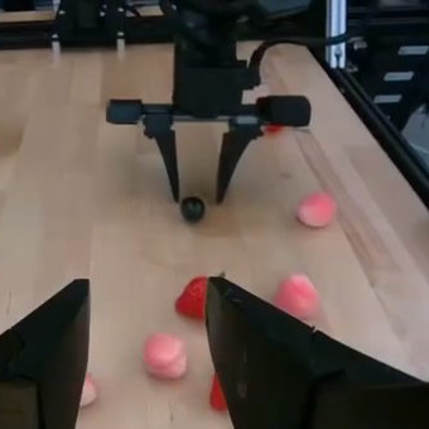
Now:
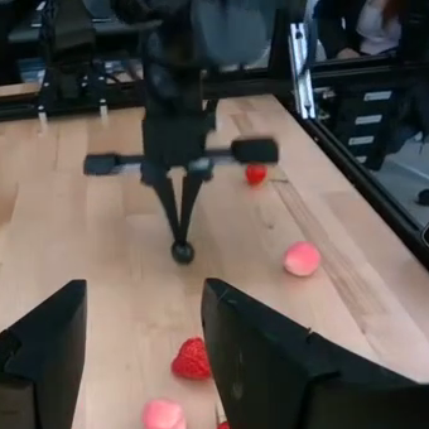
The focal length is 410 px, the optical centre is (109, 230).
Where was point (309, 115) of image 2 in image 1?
[338, 65]
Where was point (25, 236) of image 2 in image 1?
[33, 167]
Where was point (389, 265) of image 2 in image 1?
[406, 223]
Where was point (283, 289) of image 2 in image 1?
[295, 238]
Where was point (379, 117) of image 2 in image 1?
[410, 75]
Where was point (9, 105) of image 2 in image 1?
[21, 32]
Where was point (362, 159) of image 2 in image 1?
[387, 117]
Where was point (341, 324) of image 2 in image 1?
[350, 277]
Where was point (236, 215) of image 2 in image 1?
[252, 161]
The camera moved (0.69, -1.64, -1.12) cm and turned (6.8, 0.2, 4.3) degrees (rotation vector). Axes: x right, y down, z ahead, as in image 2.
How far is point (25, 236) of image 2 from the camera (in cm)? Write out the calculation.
In image 1: (33, 167)
Lens distortion: small
With the camera's turn undone = (33, 167) rotated by (-6.8, -0.2, -4.3) degrees = (30, 222)
Disparity in y = 222 - 236 = -14 px
Pixels from centre = 222 - 230 = -8 px
Depth = (focal length * move down - pixels from centre * move ahead) / disparity = (410 * (-1.64) - (-8) * (-1.12)) / (-14) = (-672.4 - 8.96) / (-14) = -681.36 / (-14) = 48.7 cm
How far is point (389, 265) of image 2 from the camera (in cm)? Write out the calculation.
In image 1: (406, 223)
Lens distortion: small
With the camera's turn undone = (406, 223) rotated by (-6.8, -0.2, -4.3) degrees = (405, 249)
Disparity in x = 405 - 389 = 16 px
Pixels from centre = 405 - 109 = 296 px
Depth = (focal length * move right - pixels from centre * move ahead) / disparity = (410 * 0.69 - 296 * (-1.12)) / 16 = (282.9 - (-331.52)) / 16 = 614.42 / 16 = 38.4 cm
